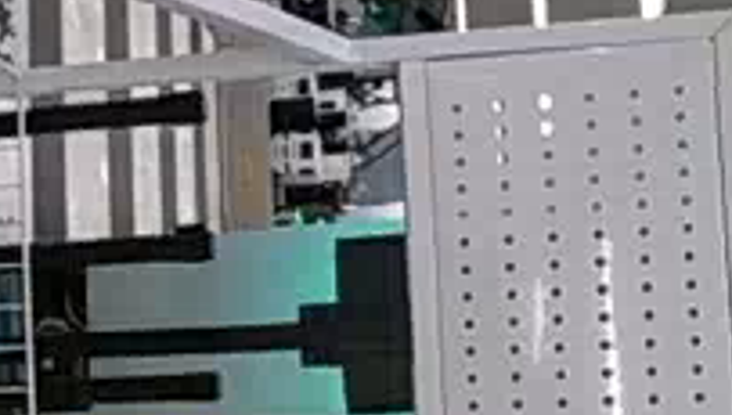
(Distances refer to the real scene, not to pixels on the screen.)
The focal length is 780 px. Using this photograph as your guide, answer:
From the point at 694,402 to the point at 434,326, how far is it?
152 millimetres

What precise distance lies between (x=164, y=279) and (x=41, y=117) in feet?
2.244

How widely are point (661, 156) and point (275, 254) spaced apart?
5.735 feet

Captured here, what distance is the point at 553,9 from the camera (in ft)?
18.451

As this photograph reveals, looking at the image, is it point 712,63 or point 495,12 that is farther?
point 495,12

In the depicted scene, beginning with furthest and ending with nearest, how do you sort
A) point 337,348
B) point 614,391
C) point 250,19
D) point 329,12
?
point 329,12
point 337,348
point 614,391
point 250,19

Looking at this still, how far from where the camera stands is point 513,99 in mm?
493

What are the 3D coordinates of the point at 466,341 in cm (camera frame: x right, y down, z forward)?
(5.8, 8.0, 47.9)

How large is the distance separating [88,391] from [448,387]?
1.331m

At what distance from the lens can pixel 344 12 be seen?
804.4 cm

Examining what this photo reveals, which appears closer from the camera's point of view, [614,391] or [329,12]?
[614,391]

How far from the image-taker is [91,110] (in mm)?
1642

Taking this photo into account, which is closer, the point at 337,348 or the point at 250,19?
the point at 250,19

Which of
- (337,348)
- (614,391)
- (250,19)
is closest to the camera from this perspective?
(250,19)

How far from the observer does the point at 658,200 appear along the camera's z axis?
490mm

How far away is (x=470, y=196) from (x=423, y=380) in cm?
11.4

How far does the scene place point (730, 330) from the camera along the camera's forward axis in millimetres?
484

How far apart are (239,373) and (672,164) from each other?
174.6cm

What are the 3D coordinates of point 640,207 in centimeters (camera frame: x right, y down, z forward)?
(15.6, 0.2, 49.2)

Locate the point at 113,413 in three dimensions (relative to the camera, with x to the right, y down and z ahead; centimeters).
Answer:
(-71.0, 57.9, 208.8)

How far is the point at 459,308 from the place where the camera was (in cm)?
48.0

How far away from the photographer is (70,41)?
9.688ft

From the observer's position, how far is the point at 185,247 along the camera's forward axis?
1.623 m
